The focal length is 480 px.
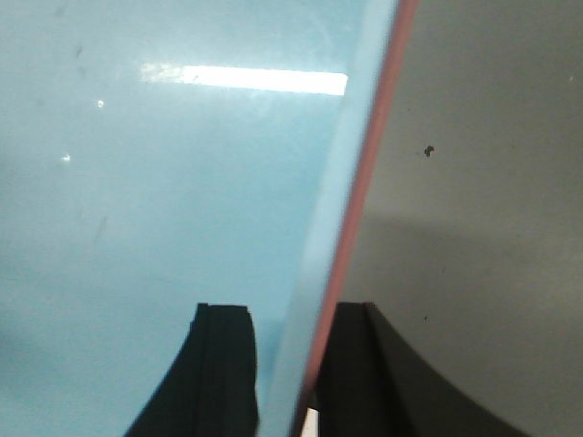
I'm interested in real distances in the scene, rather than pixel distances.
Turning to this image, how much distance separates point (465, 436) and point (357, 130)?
0.060 metres

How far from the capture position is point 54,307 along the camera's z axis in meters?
0.192

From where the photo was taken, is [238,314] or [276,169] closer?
[238,314]

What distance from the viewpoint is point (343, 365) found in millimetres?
89

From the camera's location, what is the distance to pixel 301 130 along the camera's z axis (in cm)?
16.3

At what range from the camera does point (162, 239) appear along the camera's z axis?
18.0cm

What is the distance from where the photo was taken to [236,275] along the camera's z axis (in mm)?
176

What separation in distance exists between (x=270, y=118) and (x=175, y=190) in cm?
4.5

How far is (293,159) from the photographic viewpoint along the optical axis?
0.545 ft

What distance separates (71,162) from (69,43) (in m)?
0.046

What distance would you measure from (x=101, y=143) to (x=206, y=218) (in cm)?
5.2

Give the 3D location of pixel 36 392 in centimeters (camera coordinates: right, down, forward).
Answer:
(-10.1, 6.9, 19.2)

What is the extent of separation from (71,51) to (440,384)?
7.00 inches

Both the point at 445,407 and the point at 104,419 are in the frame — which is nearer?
the point at 445,407

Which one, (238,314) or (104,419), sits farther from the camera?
(104,419)

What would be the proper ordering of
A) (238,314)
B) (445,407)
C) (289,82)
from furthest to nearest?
(289,82), (238,314), (445,407)

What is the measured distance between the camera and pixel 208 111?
0.559ft

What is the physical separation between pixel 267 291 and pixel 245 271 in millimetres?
11

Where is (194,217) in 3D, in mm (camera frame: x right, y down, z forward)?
(-36, -1, 177)

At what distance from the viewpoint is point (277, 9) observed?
0.519ft

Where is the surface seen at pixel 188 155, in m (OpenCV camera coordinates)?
(-0.038, -0.023, 0.176)

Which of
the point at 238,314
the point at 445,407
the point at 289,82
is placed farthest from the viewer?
the point at 289,82

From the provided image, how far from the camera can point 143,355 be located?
0.184 metres
